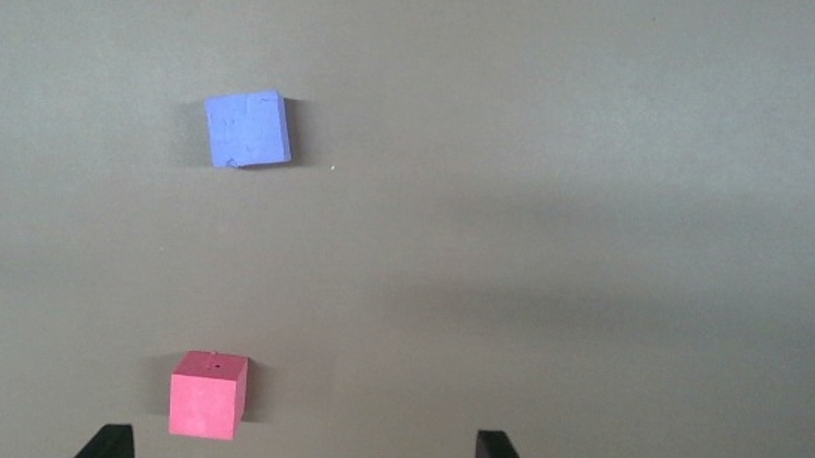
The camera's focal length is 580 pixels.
What's the depth of the red-pink cube at (208, 396) in this frame? Answer: 20.8 inches.
how wide the purple cube at (248, 129) is? Answer: 2.6 inches.
How far is it from the red-pink cube at (208, 396) over to the purple cube at (248, 129)? Answer: 9.6 inches.
